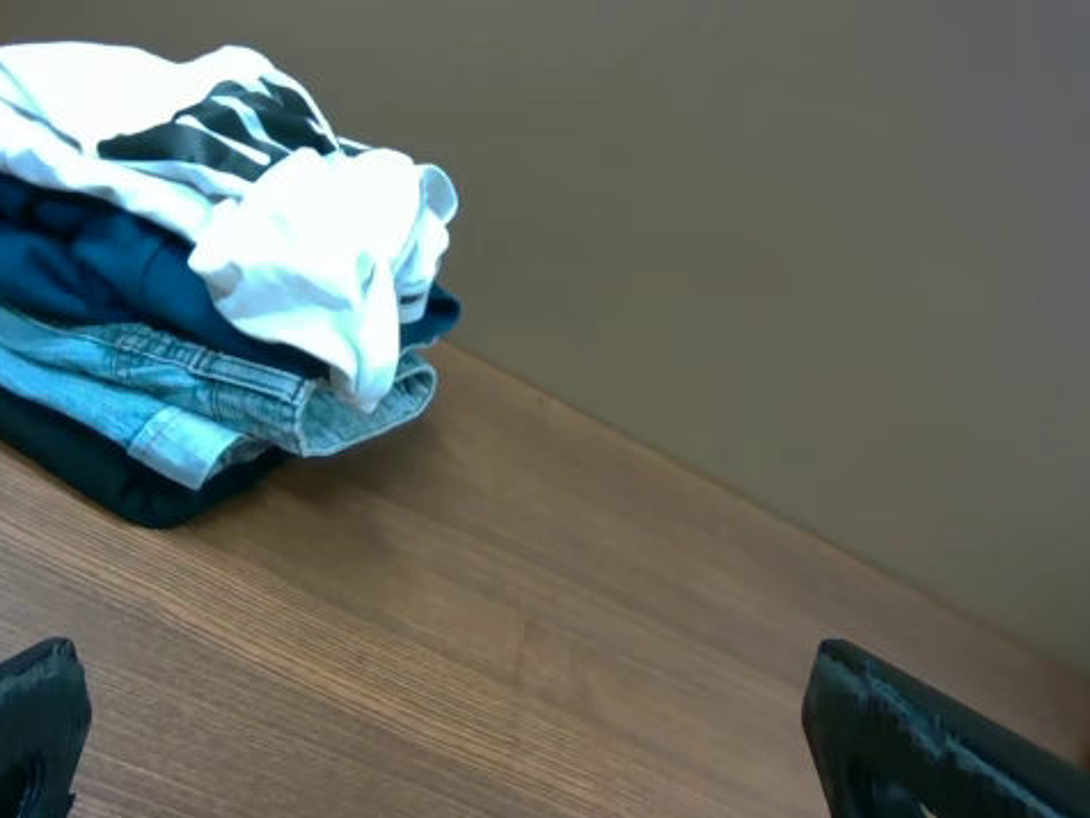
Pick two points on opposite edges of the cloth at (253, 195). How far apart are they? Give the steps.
Actual span ≈ 23.2 cm
Endpoints: (20, 46), (425, 305)
Apparent span = √((425 − 20)² + (305 − 46)²) = 481 px
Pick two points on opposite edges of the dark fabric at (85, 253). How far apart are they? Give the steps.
Actual span ≈ 5.9 cm
Endpoints: (41, 316), (117, 210)
Apparent span = √((117 − 41)² + (316 − 210)²) = 130 px
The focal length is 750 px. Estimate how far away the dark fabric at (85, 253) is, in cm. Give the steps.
Depth = focal length × actual span / apparent span = 750 × 5.9 / 130 = 34.0 cm
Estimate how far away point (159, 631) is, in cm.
28.1
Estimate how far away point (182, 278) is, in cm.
30.8
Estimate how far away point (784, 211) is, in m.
0.545
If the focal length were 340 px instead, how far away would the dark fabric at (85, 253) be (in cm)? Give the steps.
Depth = focal length × actual span / apparent span = 340 × 5.9 / 130 = 15.4 cm
